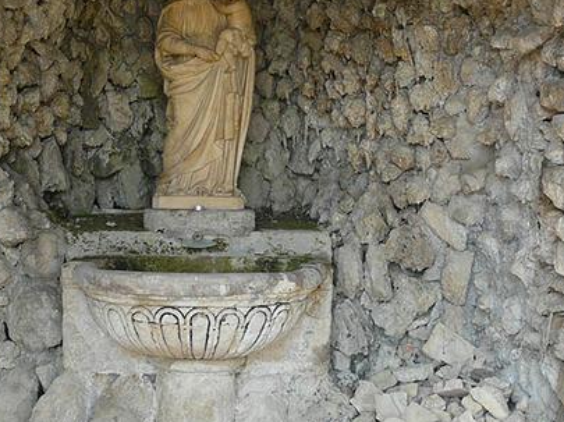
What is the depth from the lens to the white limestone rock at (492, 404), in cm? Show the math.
Edge pixels: (473, 387), (506, 417)
Actual span across the line of sight ≈ 18.6 cm
Apparent span = √((506 − 473)² + (417 − 387)²) = 45 px
Focal length ≈ 900 px
Distance = focal length × actual span / apparent span = 900 × 18.6 / 45 = 372.0 cm
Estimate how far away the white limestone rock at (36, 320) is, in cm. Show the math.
Edge pixels: (33, 279), (34, 352)
Actual span across the line of sight ≈ 34.9 cm
Apparent span = √((34 − 33)² + (352 − 279)²) = 73 px
Distance = focal length × actual span / apparent span = 900 × 34.9 / 73 = 430.3 cm
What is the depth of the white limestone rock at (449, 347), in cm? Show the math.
Edge pixels: (429, 335), (470, 363)
Actual span across the line of sight ≈ 22.8 cm
Apparent span = √((470 − 429)² + (363 − 335)²) = 50 px
Distance = focal length × actual span / apparent span = 900 × 22.8 / 50 = 410.4 cm
